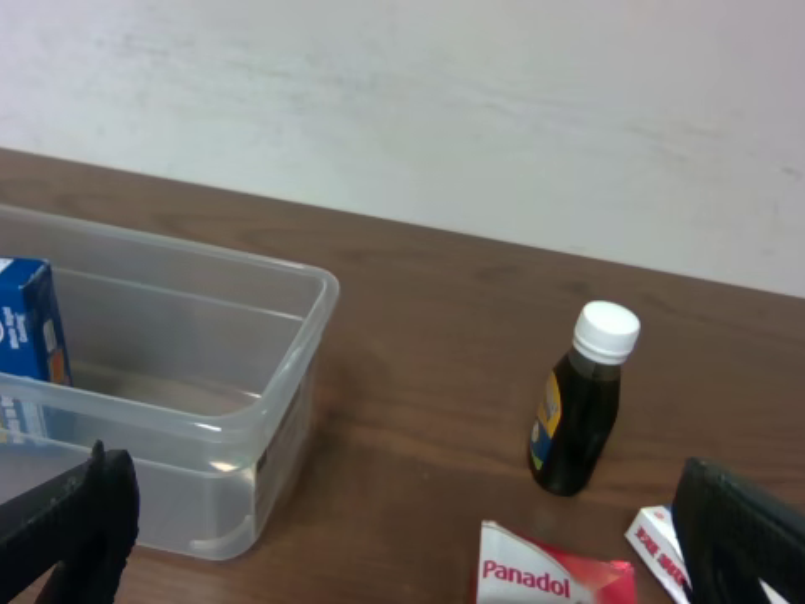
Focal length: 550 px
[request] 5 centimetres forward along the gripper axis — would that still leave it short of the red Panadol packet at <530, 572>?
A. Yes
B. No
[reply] A
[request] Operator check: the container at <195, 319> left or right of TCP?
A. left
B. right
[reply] A
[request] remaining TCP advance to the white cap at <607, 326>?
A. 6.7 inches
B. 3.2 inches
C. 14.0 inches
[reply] A
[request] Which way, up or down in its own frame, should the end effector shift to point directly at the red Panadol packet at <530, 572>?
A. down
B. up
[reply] A
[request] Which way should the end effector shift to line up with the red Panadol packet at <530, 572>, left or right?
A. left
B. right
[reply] B
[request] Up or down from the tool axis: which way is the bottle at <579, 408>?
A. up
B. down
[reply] B
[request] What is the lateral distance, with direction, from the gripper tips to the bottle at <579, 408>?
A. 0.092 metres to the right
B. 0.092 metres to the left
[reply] A
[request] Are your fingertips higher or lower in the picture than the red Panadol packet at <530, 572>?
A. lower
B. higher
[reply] B
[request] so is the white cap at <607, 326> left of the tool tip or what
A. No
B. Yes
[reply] A
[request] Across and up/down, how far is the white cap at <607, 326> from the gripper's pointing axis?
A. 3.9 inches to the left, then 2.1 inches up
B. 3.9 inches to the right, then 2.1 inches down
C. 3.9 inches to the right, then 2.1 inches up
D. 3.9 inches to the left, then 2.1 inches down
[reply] B
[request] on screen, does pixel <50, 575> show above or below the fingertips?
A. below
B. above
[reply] A
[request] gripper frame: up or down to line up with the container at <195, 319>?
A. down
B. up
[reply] A
